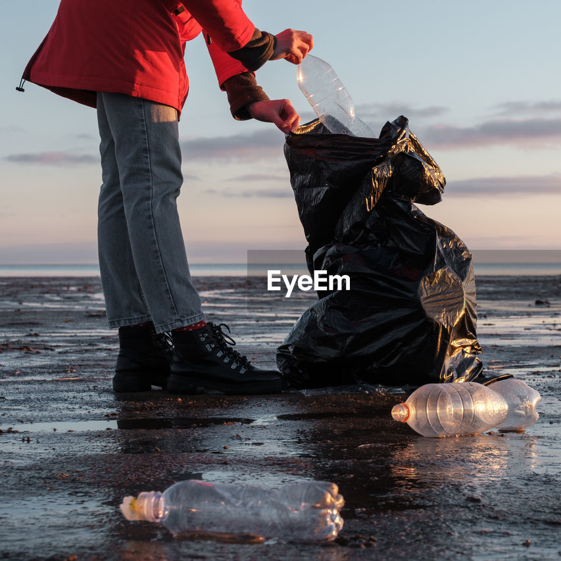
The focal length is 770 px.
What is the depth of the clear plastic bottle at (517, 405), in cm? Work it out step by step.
Edge pixels: (487, 386), (537, 419)
Real span ≈ 21.6 cm
Span in the image = √((537 - 487)² + (419 - 386)²) = 60 px
Distance = focal length · real span / span in the image = 770 · 21.6 / 60 = 277.2 cm
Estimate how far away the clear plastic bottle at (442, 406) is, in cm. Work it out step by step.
Edge pixels: (391, 413), (508, 406)
Real span ≈ 40.0 cm
Span in the image = √((508 - 391)² + (413 - 406)²) = 117 px
Distance = focal length · real span / span in the image = 770 · 40.0 / 117 = 263.2 cm
